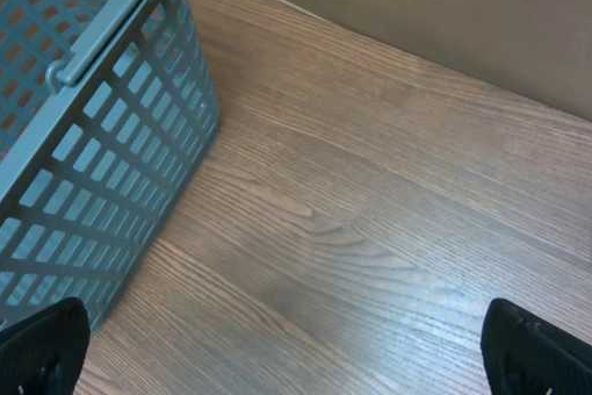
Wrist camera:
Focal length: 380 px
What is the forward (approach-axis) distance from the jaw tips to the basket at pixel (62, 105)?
About 15 cm
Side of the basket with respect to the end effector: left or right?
Left
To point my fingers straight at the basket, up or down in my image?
Up
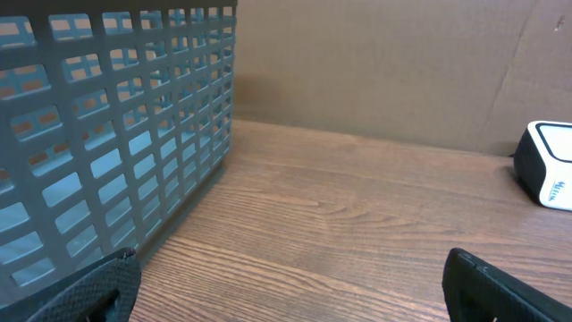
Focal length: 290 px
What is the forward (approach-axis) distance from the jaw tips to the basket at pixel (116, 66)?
About 14 cm
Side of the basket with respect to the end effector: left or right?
Left
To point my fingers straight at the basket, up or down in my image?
Up
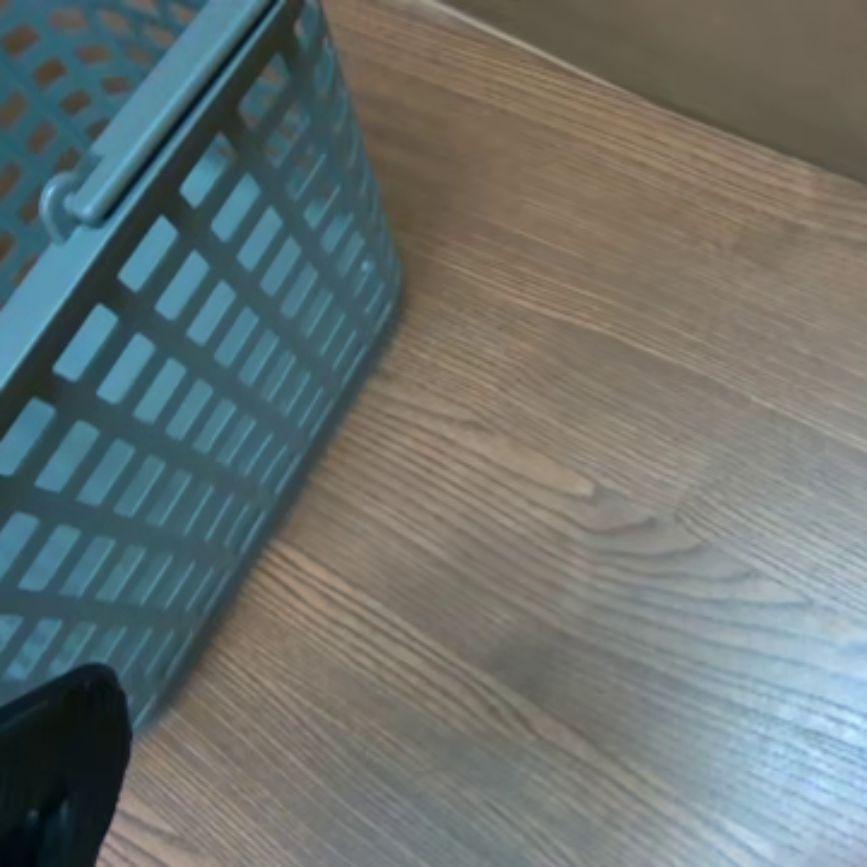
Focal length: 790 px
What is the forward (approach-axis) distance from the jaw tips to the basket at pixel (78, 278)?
About 15 cm
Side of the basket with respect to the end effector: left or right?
Left
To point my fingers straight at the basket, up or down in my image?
Up
